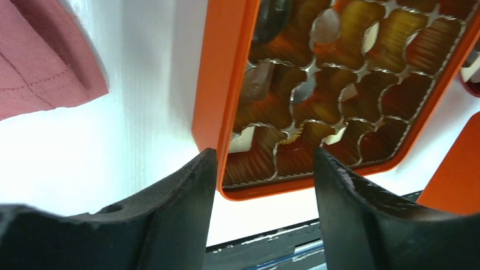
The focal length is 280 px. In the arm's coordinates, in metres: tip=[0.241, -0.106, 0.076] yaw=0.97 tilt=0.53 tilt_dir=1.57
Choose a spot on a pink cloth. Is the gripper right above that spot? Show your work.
Pink cloth: pixel (45, 75)
Going straight down, the gripper lands at: (222, 92)
Offset right in the image ~ -0.090 m
Offset up in the image ~ 0.043 m
Image right, in the arm's axes = (cos(yaw), sin(yaw)) = (cos(0.97), sin(0.97)) = (0.565, 0.825)
Image up, in the arm's axes = (-sin(yaw), cos(yaw)) = (-0.825, 0.565)
Move = offset right * image right + offset up * image up = -0.090 * (0.565, 0.825) + 0.043 * (-0.825, 0.565) = (-0.086, -0.050) m
Target = tip + move = (0.241, -0.106) + (-0.086, -0.050) = (0.155, -0.156) m
Length of the move = sqrt((-0.086)**2 + (-0.050)**2) = 0.099 m
Lined up (within 0.02 m)? 0.099 >= 0.02, so no
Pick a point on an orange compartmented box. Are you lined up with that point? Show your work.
Orange compartmented box: pixel (331, 59)
Going straight down, the gripper lands at: (222, 92)
Offset right in the image ~ 0.075 m
Offset up in the image ~ 0.020 m
Image right, in the arm's axes = (cos(yaw), sin(yaw)) = (cos(0.97), sin(0.97)) = (0.565, 0.825)
Image up, in the arm's axes = (-sin(yaw), cos(yaw)) = (-0.825, 0.565)
Move = offset right * image right + offset up * image up = 0.075 * (0.565, 0.825) + 0.020 * (-0.825, 0.565) = (0.026, 0.073) m
Target = tip + move = (0.241, -0.106) + (0.026, 0.073) = (0.267, -0.033) m
Length of the move = sqrt(0.026**2 + 0.073**2) = 0.077 m
Lined up (within 0.02 m)? 0.077 >= 0.02, so no
